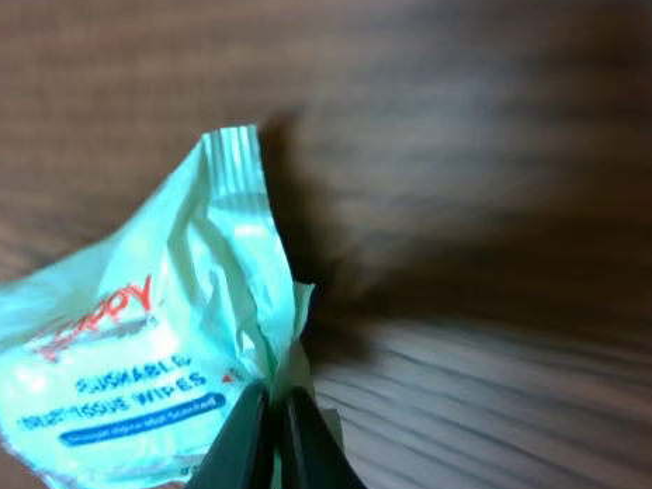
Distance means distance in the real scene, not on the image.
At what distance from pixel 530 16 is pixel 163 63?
75 mm

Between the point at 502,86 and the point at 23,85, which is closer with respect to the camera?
the point at 502,86

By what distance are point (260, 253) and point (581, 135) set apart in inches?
2.33

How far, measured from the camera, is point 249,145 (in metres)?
0.094

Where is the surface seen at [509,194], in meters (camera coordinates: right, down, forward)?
(0.033, -0.009, 0.086)

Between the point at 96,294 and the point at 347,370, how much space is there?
0.062m

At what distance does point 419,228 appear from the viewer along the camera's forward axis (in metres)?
0.094

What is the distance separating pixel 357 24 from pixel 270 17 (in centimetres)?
1.8

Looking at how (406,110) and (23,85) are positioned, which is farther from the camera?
(23,85)

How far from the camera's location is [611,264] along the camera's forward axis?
0.279 ft

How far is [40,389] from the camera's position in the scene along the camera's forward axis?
0.315ft

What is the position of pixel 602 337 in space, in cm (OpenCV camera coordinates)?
(5.1, 1.7, 9.0)

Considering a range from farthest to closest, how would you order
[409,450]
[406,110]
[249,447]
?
[409,450] > [406,110] > [249,447]

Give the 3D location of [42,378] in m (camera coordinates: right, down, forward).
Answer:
(-0.063, 0.030, 0.095)

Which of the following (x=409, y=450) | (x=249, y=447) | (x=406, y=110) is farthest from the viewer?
(x=409, y=450)

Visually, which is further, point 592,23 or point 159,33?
point 159,33

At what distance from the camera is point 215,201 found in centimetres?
9.2

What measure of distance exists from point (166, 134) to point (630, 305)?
102mm

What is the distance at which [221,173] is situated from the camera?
0.303 ft

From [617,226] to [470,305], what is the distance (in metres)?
0.029

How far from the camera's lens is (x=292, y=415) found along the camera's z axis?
7.8cm

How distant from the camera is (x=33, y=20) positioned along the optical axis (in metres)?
0.111

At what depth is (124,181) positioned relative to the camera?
0.118m
